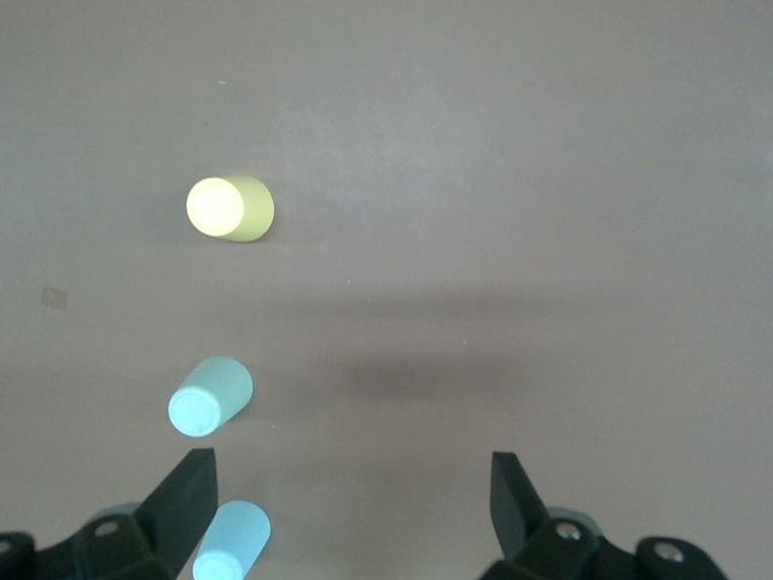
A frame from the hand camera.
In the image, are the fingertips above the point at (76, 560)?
Yes.

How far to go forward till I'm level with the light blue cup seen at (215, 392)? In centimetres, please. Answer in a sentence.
Along where the gripper points, the separation between its tips and the light blue cup seen at (215, 392) is 32.3 centimetres.

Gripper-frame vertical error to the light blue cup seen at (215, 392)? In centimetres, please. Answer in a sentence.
The up/down move of the end effector in its own frame that lines it up with the light blue cup seen at (215, 392) is 8.4 centimetres down.

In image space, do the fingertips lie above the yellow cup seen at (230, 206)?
No.

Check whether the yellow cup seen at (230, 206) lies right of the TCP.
No.

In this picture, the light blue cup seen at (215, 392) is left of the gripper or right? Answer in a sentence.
With the gripper as reference, the light blue cup seen at (215, 392) sits to the left.

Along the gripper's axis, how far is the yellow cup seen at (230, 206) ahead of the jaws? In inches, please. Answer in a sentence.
Ignoring sideways offset, the yellow cup seen at (230, 206) is ahead of the fingertips along the approach axis by 12.0 inches.

